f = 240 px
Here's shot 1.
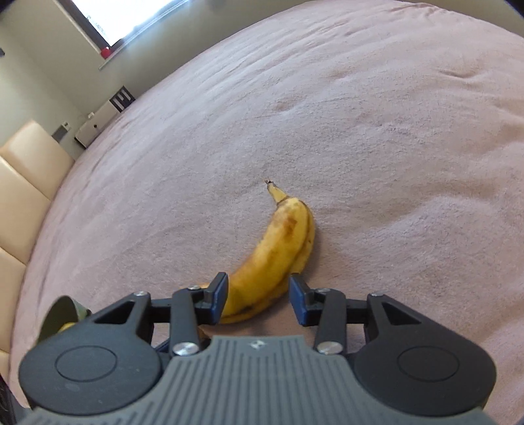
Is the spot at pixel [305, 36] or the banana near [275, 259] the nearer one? Going with the banana near [275, 259].
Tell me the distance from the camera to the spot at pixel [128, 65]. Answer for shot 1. The camera is 160.2 cm from the spot at pixel [128, 65].
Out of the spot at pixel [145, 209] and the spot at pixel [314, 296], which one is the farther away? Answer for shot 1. The spot at pixel [145, 209] is further.
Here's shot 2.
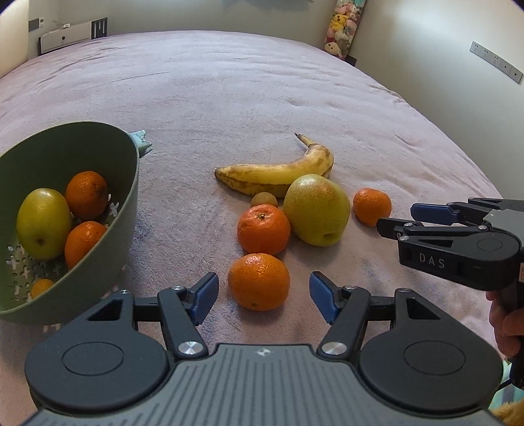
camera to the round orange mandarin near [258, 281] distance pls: Maybe 17.0 cm.
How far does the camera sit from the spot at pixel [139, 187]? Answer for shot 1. Roughly 44.1 cm.
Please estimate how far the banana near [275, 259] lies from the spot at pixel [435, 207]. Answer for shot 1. The distance is about 13.3 cm.
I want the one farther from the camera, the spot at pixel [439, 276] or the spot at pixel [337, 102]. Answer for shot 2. Farther: the spot at pixel [337, 102]
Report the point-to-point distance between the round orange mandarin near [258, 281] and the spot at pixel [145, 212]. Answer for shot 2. Best guess: 13.7 cm.
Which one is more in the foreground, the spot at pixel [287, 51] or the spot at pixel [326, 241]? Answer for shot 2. The spot at pixel [326, 241] is the nearer one.
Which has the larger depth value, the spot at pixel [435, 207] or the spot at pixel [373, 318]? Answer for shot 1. I'd go with the spot at pixel [435, 207].
